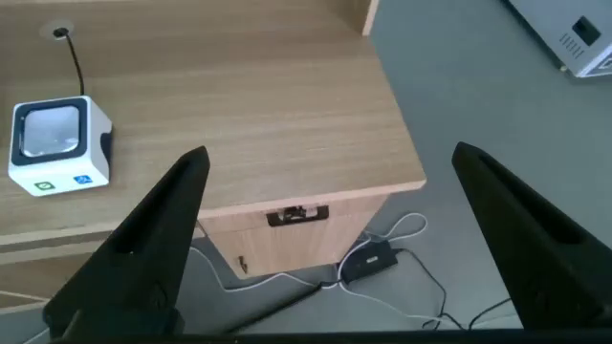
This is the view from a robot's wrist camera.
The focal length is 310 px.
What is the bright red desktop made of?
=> It isn't red; it's light brown and looks like wood.
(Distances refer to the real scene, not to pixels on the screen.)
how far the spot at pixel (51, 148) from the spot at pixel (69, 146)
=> approx. 2.1 cm
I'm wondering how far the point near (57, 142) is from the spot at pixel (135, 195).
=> approx. 11.1 cm
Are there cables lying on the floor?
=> Yes, there are.
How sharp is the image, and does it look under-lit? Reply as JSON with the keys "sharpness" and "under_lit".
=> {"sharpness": "slightly soft", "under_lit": false}
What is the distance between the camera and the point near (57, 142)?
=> approx. 38.1 cm
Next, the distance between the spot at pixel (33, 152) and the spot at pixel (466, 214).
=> approx. 125.6 cm
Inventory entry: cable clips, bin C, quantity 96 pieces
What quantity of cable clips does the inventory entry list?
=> 96 pieces
